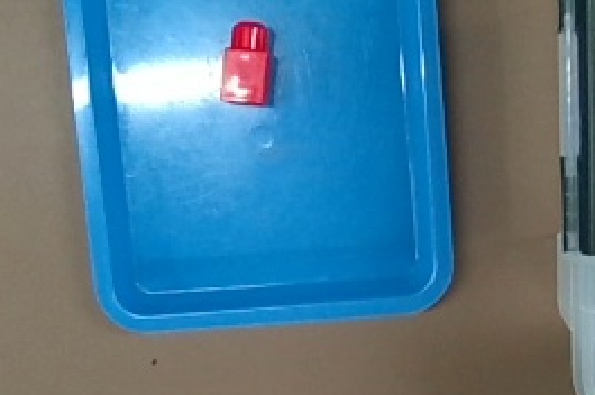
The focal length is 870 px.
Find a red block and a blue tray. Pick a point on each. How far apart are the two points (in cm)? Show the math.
Red block: pixel (248, 63), depth ≈ 61.7 cm
Blue tray: pixel (364, 270), depth ≈ 66.4 cm
Gap across the image ≈ 17.0 cm
Depth gap = 66.4 − 61.7 = 4.7 cm
Total distance = √(gap across the image² + depth gap²) = √(17.0² + 4.7²) = 17.6 cm
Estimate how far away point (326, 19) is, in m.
0.64
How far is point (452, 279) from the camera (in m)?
0.66
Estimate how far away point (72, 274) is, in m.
0.67
